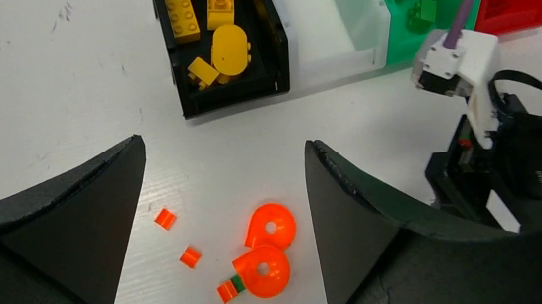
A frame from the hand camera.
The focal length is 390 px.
Projected onto the approach axis, the distance from the fingertips to the white connector block seen at (453, 61) comes to 9.1 cm.
I need to move sideways to line up with the white connector block seen at (453, 61), and the move is 13.9 cm right.
